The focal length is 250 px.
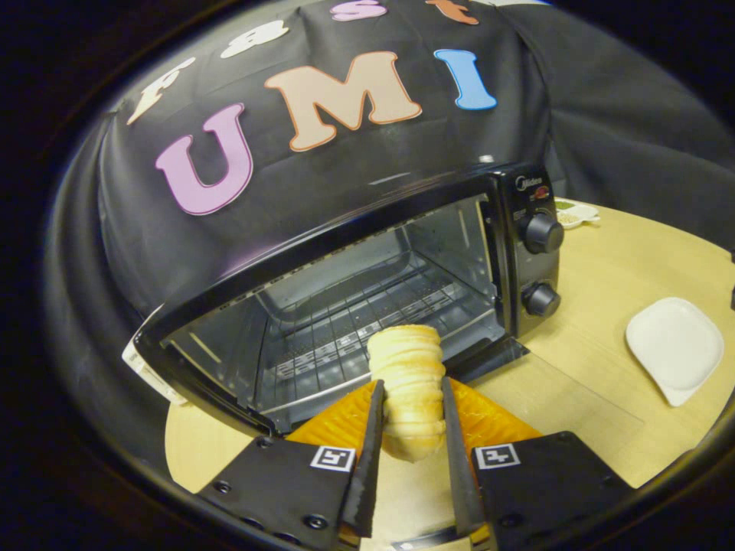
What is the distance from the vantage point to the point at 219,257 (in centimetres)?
59.1

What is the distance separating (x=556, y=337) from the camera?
0.203m

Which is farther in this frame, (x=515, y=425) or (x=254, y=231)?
(x=254, y=231)

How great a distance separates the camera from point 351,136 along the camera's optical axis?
20.72 inches

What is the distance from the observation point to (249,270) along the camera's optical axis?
0.389 feet

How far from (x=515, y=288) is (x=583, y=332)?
128 mm

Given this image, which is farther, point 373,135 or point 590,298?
point 373,135

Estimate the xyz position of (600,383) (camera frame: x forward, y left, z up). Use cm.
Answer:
(13.3, -20.9, -11.5)

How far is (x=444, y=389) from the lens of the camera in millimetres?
117

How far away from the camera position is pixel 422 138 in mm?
555

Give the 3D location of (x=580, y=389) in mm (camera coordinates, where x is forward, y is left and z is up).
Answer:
(140, -186, -120)

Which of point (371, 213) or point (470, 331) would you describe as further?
point (470, 331)

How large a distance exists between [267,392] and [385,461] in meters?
0.130

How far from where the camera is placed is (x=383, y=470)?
0.150 metres

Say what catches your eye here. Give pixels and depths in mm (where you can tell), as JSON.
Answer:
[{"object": "small white dish", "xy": [577, 213], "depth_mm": 398}, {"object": "table", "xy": [593, 383], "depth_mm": 138}, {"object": "white square plate", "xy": [674, 348]}, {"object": "black toaster oven", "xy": [533, 201], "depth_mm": 142}]

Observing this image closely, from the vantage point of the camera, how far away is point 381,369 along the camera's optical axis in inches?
5.48

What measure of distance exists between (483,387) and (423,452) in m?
0.129

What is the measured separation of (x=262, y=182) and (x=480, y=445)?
652mm
